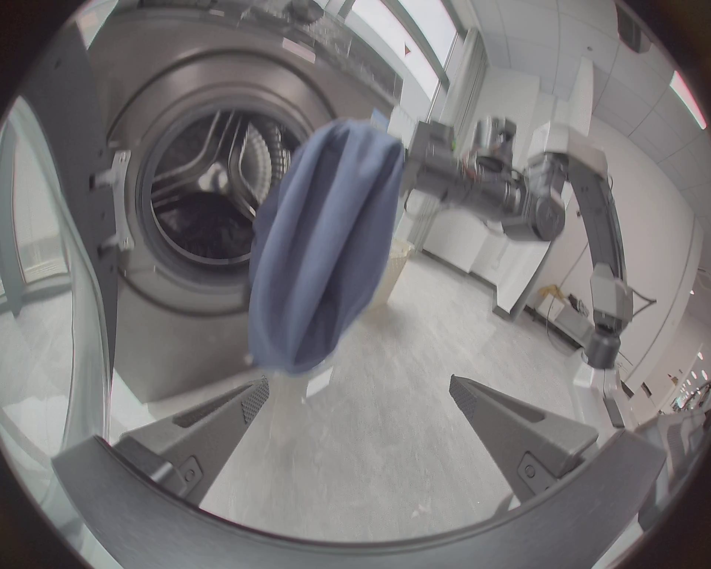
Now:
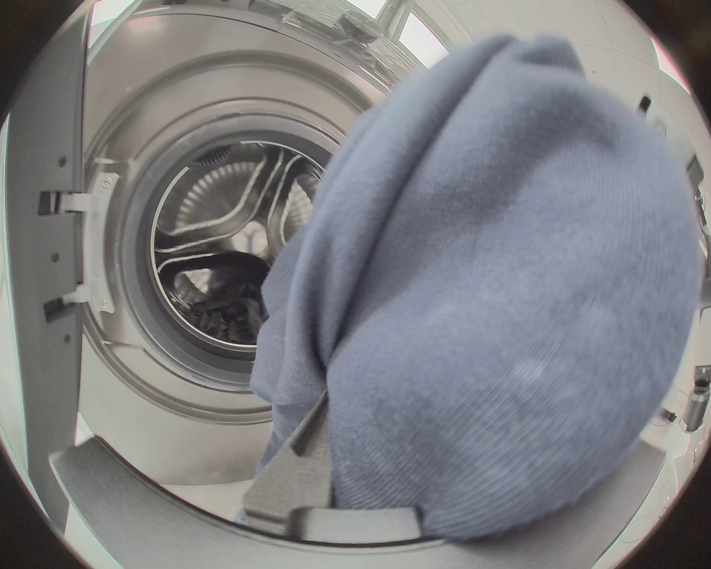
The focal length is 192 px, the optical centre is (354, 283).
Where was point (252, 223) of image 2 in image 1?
[215, 165]
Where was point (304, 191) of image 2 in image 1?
[256, 130]
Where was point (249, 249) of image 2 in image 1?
[213, 188]
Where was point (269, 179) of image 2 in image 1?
[225, 127]
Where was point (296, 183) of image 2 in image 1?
[249, 128]
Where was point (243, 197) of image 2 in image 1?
[205, 144]
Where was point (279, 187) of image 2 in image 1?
[236, 132]
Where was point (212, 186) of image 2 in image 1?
[178, 138]
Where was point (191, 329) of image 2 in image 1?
[185, 253]
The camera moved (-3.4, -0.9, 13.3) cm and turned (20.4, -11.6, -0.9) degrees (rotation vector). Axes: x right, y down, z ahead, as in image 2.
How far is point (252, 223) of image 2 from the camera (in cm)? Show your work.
Same point in image 1: (215, 165)
Lens distortion: too large to triangulate
Depth by eye ≈ 39.7 cm
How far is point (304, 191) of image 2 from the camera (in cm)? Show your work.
Same point in image 1: (256, 130)
Lens distortion: too large to triangulate
Depth by eye ≈ 45.3 cm
